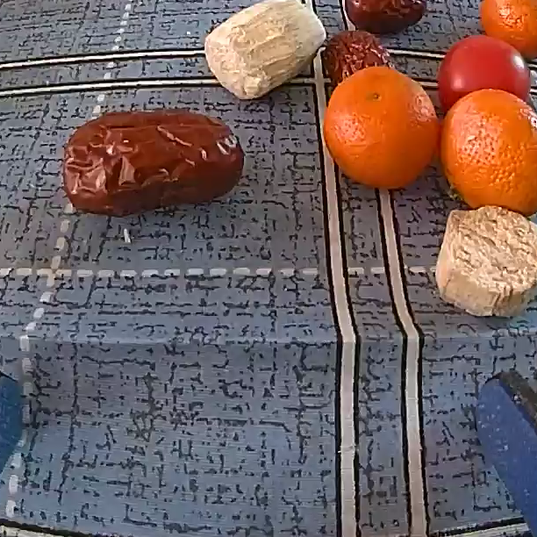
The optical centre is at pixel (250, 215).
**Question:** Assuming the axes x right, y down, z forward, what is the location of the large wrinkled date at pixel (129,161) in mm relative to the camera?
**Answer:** -28, -13, 123

